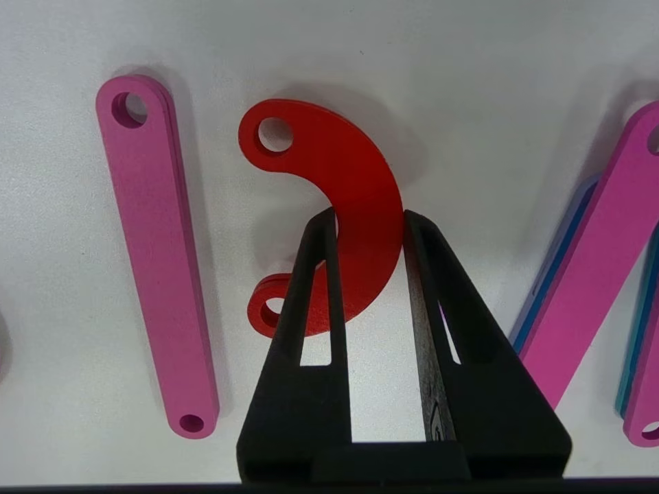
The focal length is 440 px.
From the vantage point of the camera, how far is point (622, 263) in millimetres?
128

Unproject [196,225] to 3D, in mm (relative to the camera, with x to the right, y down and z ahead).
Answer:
(-40, -7, 136)

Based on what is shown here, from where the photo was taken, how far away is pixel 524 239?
13.8cm

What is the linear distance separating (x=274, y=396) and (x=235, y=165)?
0.243 feet

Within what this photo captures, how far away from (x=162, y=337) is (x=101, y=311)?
0.02 metres

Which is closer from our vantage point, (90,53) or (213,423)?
(90,53)

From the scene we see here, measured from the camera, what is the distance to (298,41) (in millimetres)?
113

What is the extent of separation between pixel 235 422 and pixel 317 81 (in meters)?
0.13

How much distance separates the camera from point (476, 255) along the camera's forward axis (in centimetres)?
14.0

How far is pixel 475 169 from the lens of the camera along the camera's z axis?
128 mm

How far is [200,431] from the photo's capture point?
0.545 feet

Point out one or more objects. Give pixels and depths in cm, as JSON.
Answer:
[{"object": "pink bar", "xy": [158, 254], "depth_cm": 13.3}]

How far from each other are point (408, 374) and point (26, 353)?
5.38 inches

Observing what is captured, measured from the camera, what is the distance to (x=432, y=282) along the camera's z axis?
95mm

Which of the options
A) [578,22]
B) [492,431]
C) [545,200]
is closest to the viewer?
[492,431]

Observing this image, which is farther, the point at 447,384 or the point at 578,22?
the point at 578,22

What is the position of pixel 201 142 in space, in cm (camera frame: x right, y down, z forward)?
(-3.6, -2.9, 12.5)

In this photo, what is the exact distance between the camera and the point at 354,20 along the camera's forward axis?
0.364ft
